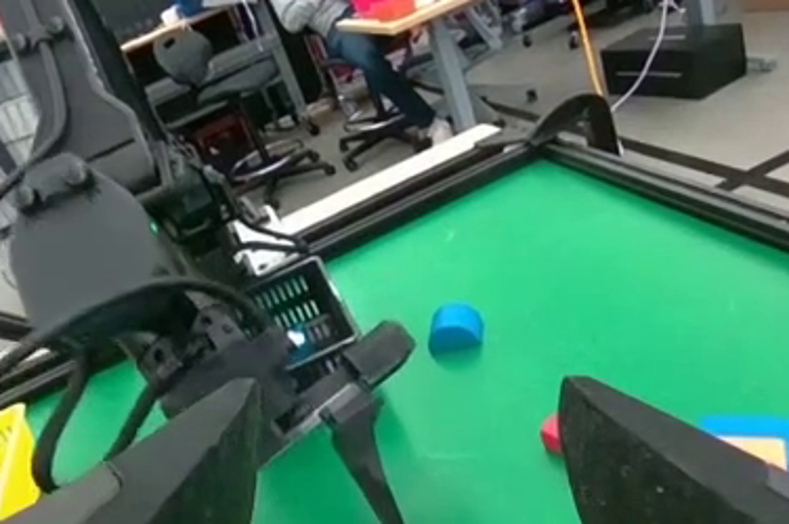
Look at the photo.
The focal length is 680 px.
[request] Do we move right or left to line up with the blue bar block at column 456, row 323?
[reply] right
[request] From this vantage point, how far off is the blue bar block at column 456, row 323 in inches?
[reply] ~18.6 in
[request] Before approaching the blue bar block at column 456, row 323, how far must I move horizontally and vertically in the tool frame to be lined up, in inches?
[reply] right by 2.7 in, down by 5.2 in
